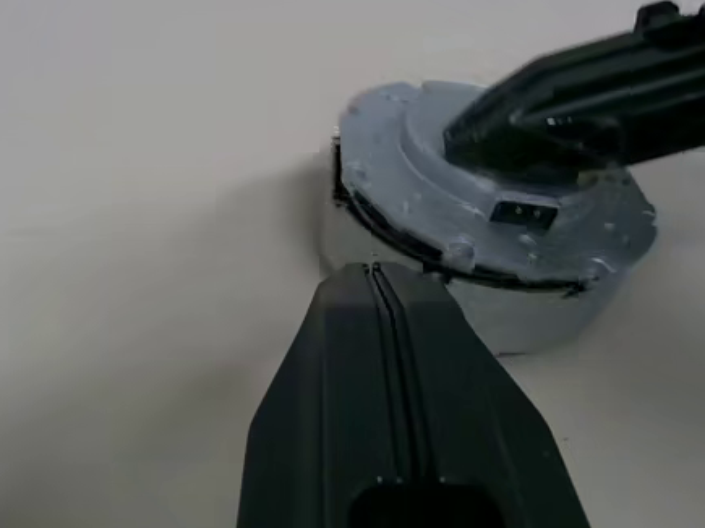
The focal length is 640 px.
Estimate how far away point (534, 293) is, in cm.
16.2
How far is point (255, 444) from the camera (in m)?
0.064
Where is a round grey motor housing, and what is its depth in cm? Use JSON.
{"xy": [534, 258], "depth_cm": 16.4}
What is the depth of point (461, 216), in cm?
16.9
